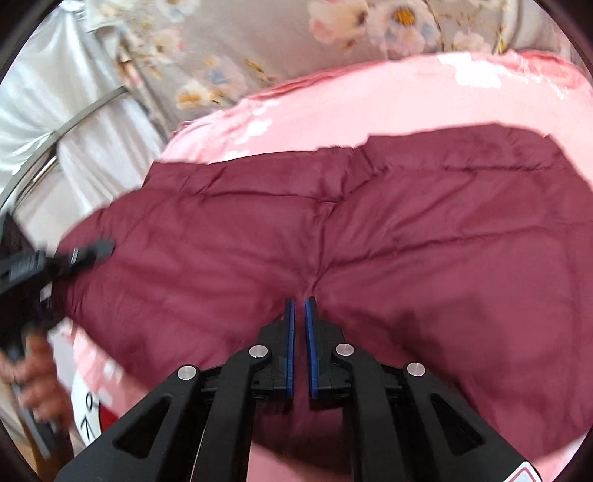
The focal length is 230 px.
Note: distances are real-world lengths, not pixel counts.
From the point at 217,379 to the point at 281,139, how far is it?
465 mm

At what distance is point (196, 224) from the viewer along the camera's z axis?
7.03 inches

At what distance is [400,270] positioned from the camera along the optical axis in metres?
0.124

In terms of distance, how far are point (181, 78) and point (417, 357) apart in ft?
3.042

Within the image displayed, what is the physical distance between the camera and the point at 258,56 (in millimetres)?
500

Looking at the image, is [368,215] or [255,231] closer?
[368,215]

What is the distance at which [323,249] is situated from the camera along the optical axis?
15.7 centimetres

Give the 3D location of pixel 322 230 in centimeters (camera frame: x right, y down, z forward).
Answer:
(1.7, -1.4, 16.5)

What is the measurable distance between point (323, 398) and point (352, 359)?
17 millimetres

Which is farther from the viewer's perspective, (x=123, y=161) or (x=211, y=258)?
(x=123, y=161)

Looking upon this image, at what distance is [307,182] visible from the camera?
184 mm

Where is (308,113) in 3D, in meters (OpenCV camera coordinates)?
(0.023, -0.311, 0.461)

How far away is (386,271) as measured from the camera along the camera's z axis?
0.128 meters

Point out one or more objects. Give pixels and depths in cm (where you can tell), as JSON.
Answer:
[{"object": "metal rail", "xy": [74, 122]}, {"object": "pink blanket", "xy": [333, 111], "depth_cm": 41.2}, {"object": "maroon quilted jacket", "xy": [333, 241], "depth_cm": 15.4}]

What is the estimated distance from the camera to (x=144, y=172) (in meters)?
0.651

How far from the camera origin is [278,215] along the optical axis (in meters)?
0.171

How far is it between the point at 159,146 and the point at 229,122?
0.319 m

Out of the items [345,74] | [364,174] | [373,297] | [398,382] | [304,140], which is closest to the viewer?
[398,382]
